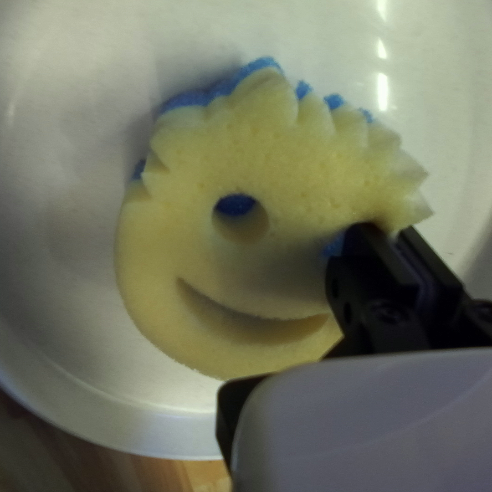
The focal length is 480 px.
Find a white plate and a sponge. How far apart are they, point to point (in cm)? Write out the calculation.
White plate: pixel (18, 273), depth ≈ 18.8 cm
Sponge: pixel (265, 163), depth ≈ 13.8 cm
Gap in the image plane ≈ 9.4 cm
Depth gap = 18.8 - 13.8 = 5.0 cm
Straight-line distance = sqrt(gap in the image plane^2 + depth gap^2) = sqrt(9.4^2 + 5.0^2) = 10.6 cm
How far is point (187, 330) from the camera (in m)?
0.17
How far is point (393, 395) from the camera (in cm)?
7.2
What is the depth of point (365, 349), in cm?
10.6
